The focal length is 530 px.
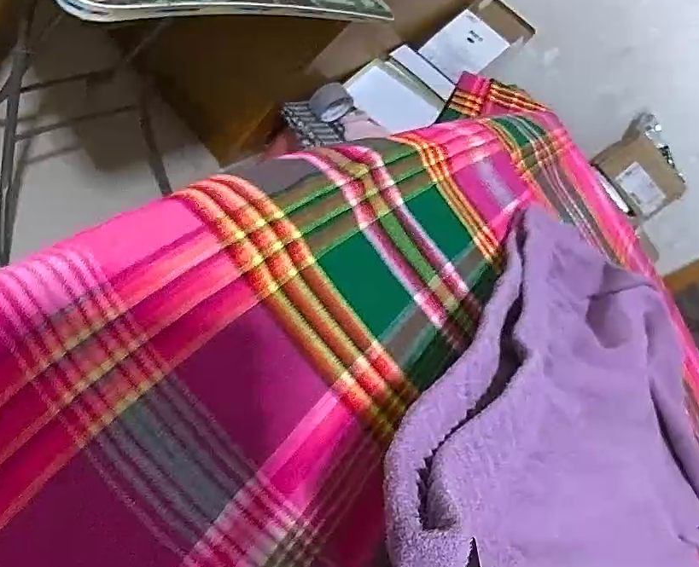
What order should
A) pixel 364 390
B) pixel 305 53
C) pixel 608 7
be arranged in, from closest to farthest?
pixel 364 390 → pixel 305 53 → pixel 608 7

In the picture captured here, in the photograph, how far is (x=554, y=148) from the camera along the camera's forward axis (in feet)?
1.631

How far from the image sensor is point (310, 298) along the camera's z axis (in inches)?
7.00

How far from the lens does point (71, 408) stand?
109 millimetres

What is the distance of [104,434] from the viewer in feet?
0.364

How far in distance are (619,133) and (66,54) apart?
1.411 m

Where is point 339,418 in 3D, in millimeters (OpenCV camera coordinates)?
(-3, 41, 160)

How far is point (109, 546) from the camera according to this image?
0.097 meters

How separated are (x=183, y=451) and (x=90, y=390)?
0.028 metres

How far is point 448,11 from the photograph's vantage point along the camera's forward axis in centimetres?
125.4

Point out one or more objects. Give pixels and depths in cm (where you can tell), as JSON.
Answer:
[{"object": "bed", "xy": [112, 427], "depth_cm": 11.3}, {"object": "purple cloth", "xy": [573, 444]}]

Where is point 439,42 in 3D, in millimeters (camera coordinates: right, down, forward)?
(204, -642, 1266)

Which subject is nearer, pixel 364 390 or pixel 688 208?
pixel 364 390

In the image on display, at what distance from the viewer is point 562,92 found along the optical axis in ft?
4.307

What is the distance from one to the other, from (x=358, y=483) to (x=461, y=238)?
15.6 centimetres

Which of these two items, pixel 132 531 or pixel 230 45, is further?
pixel 230 45

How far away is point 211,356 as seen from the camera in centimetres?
14.1

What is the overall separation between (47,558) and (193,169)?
115.9cm
